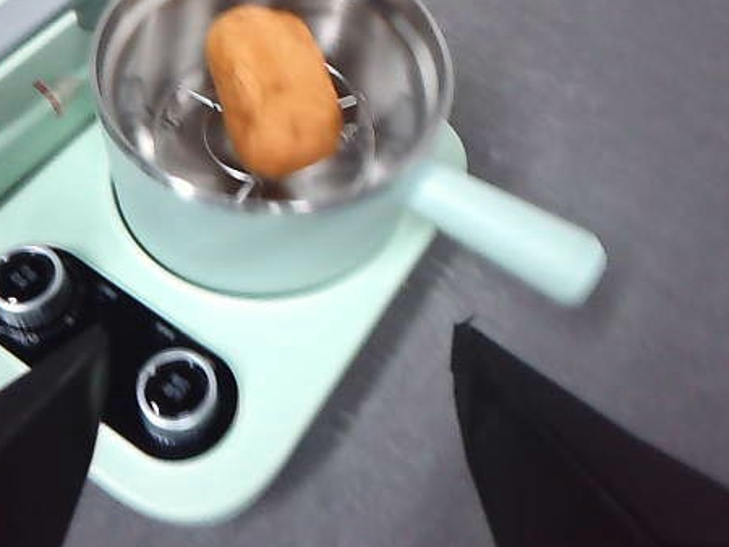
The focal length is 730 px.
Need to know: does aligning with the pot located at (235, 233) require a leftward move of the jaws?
Yes.
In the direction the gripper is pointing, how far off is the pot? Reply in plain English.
16.0 cm or so.
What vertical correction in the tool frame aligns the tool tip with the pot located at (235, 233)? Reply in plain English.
The gripper should go 5.6 cm down.
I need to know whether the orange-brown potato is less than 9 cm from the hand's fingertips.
No.
